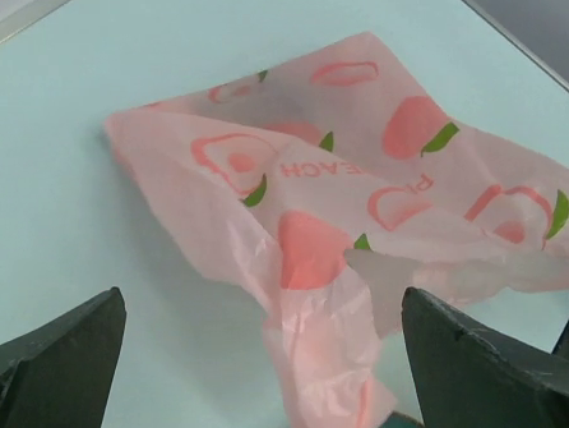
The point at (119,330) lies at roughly 0.14 metres from the camera.
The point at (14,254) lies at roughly 0.46 metres from the camera.
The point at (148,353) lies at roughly 0.46 metres from the camera.
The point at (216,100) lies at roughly 0.53 metres from the camera.
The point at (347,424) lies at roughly 0.29 metres from the camera.
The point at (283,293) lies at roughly 0.30 metres from the camera.
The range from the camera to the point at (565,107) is 0.75 metres.
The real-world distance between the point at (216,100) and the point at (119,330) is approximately 0.42 metres.
